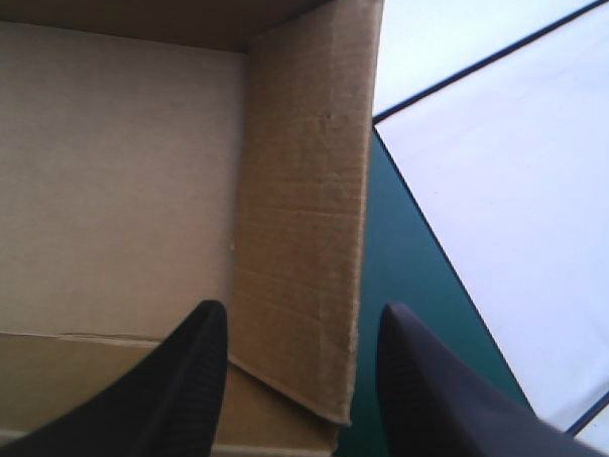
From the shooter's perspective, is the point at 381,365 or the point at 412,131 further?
the point at 412,131

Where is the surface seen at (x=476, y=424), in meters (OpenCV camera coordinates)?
(0.025, 0.028, 0.074)

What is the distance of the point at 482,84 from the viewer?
0.34 meters

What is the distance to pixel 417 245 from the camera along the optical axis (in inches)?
12.23

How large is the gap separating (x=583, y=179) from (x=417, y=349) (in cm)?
32.1

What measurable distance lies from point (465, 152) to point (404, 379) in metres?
0.27

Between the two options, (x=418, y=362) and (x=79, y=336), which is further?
(x=79, y=336)

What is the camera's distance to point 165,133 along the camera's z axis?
294 millimetres

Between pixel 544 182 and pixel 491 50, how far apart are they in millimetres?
99

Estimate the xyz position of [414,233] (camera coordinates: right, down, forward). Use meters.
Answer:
(0.068, 0.003, 0.311)

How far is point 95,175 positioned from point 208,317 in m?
0.22

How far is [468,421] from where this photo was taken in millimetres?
74

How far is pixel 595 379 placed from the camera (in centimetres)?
36.4

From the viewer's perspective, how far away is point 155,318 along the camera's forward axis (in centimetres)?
29.9

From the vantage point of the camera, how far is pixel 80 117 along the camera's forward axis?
0.29 metres

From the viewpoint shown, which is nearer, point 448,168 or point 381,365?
point 381,365

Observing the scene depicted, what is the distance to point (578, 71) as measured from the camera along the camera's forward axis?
355 millimetres

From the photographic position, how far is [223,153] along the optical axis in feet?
0.98

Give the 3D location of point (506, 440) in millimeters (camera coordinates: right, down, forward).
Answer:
(27, 28, 69)

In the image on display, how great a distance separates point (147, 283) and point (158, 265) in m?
0.01

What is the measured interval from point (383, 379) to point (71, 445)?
2.71 inches
